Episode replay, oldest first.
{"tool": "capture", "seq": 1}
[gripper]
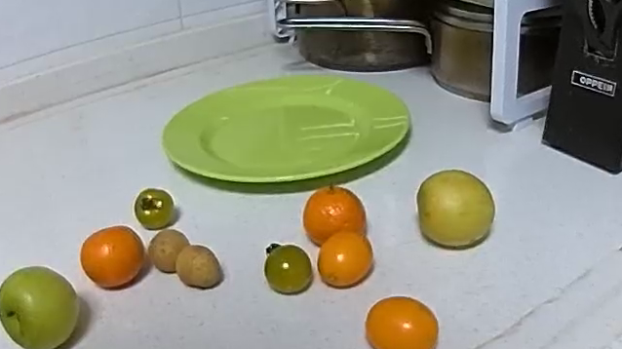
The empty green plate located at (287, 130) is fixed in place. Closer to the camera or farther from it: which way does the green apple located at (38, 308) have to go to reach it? farther
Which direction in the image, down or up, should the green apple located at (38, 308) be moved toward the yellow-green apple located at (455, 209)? up
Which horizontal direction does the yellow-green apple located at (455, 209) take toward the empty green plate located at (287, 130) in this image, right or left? left
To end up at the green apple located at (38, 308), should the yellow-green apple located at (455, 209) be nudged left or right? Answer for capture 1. left
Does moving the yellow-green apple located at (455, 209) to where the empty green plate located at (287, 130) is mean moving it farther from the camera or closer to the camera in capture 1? farther
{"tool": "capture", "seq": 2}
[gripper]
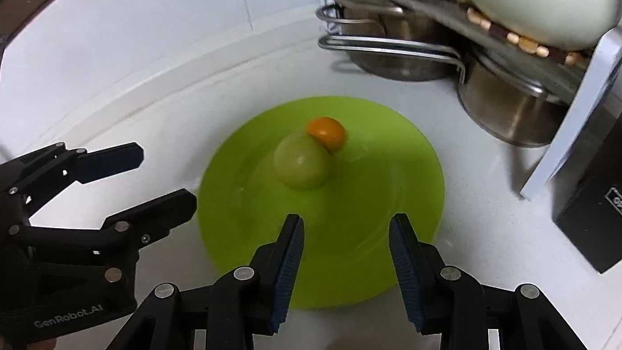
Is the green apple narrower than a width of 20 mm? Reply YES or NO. NO
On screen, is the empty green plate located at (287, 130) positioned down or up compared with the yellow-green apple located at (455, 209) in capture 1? up
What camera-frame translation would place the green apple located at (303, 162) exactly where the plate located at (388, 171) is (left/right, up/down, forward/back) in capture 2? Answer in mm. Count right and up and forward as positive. (72, -9, 34)
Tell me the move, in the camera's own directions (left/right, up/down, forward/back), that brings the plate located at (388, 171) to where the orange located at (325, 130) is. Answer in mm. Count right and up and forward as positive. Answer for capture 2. (-57, 37, -1)
